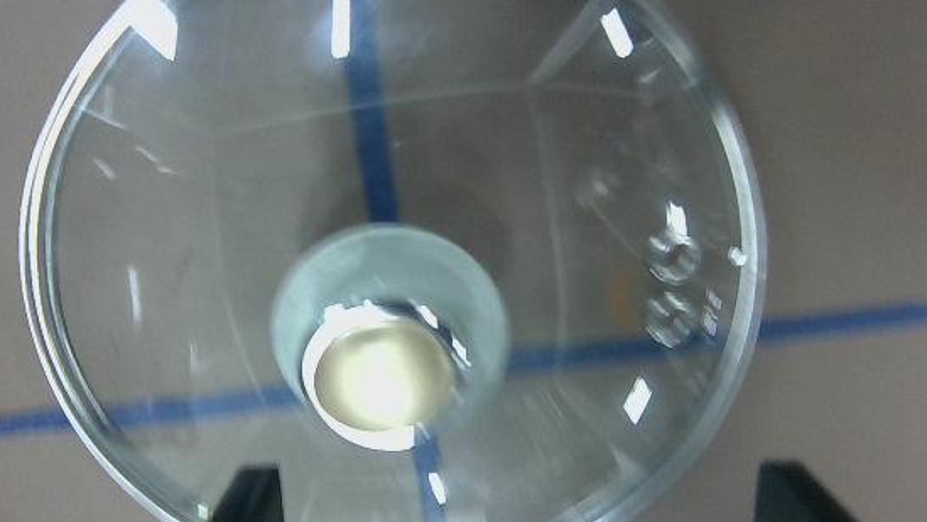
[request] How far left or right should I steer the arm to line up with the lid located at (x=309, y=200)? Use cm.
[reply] Something like 5.9 cm left.
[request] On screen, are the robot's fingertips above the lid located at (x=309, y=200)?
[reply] No.
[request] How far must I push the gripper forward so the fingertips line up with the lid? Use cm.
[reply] Still 8.9 cm.
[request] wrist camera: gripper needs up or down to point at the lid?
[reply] Up, in the camera frame.
